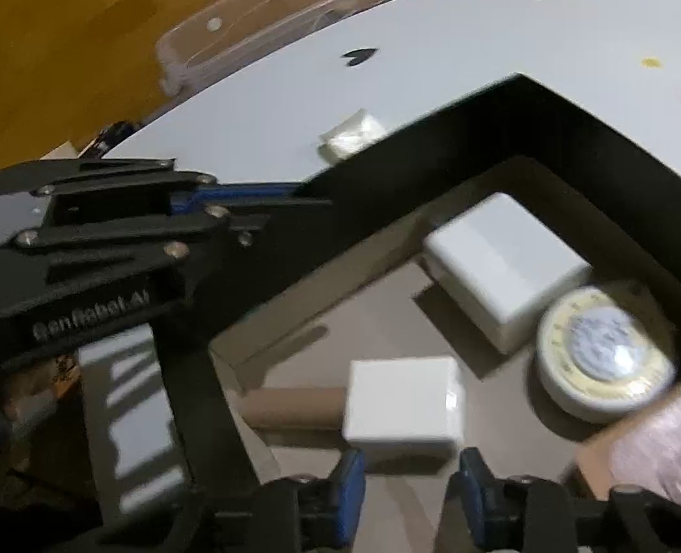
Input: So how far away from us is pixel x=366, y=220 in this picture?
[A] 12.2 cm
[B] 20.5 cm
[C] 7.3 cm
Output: B
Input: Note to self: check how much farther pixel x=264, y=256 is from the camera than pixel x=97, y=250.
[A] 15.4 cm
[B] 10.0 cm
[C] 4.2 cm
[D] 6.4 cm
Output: D
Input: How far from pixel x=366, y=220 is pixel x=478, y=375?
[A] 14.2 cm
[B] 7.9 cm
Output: B
